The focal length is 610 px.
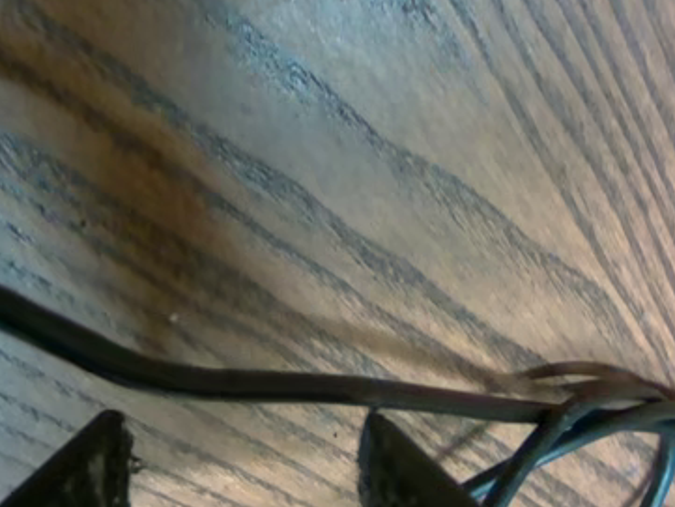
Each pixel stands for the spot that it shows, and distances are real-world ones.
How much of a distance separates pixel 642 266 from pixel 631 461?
6.2 centimetres

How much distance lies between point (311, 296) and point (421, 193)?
27 millimetres

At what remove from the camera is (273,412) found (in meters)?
0.122

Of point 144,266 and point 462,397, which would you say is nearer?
point 144,266

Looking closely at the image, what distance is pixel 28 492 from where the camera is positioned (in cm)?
6.4

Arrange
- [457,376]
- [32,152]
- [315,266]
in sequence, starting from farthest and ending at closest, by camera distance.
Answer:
[457,376] → [315,266] → [32,152]

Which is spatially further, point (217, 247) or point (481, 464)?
point (481, 464)

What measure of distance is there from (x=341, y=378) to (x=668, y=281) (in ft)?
0.251

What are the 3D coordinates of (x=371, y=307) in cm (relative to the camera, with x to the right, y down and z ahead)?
(0.6, 1.0, 11.8)

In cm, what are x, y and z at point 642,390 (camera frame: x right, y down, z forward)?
(7.3, 3.3, 15.9)

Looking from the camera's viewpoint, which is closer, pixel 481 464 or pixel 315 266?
pixel 315 266

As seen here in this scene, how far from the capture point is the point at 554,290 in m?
0.133

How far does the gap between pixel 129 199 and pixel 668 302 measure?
0.396 ft

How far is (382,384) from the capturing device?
5.04 inches

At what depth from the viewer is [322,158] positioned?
100 millimetres

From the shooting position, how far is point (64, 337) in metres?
0.098

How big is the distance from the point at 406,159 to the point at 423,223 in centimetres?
1.3

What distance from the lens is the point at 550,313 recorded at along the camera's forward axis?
136mm

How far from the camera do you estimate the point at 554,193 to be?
0.396 ft

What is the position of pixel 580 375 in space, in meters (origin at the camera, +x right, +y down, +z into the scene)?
(0.055, 0.028, 0.149)

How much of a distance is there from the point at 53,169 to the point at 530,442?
121 mm

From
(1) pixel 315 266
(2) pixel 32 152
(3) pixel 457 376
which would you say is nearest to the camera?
(2) pixel 32 152

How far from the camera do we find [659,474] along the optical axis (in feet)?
0.584
